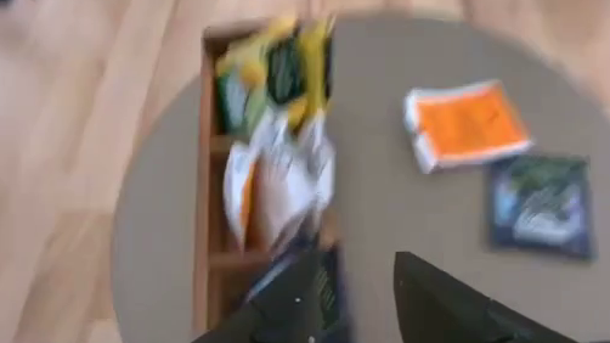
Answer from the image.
Question: My fingers need to get to the orange packet at pixel 463,123. Left or right, up or down, forward or back, by how much each?
(1) right 93 mm, up 7 mm, forward 195 mm (2) left 93 mm, up 7 mm, forward 195 mm
Answer: (1)

